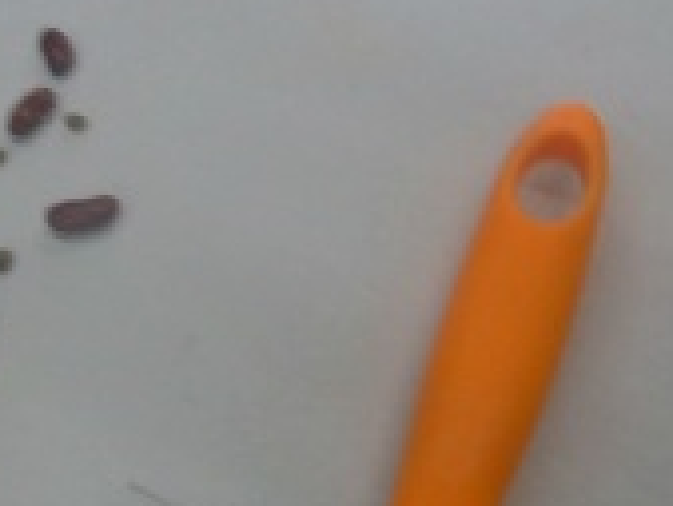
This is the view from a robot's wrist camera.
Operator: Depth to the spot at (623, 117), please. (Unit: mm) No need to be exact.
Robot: 219
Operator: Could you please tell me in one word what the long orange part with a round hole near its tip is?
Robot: Handle
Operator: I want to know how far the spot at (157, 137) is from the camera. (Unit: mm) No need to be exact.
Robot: 220
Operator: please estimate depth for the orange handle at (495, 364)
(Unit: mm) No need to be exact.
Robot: 170
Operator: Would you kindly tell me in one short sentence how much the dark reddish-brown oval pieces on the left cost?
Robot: I'm sorry, but I can't tell their price from a photo.
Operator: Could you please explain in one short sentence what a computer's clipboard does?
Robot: It temporarily holds copied or cut content so that it can be pasted elsewhere.
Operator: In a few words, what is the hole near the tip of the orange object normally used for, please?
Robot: Hanging it up
